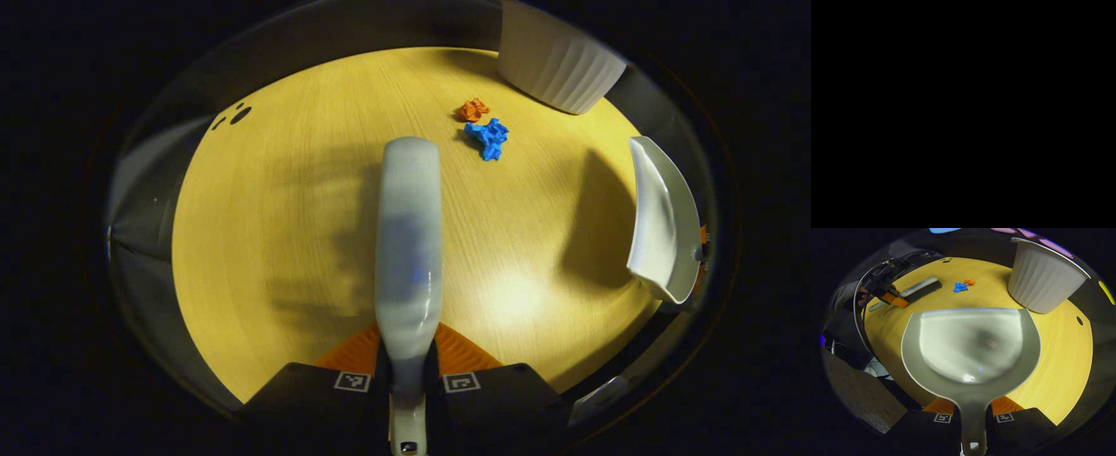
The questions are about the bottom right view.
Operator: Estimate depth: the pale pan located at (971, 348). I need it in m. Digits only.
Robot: 0.155
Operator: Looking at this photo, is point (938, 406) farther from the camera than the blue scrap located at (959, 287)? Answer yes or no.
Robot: no
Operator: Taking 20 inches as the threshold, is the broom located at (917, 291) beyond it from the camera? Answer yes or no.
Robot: no
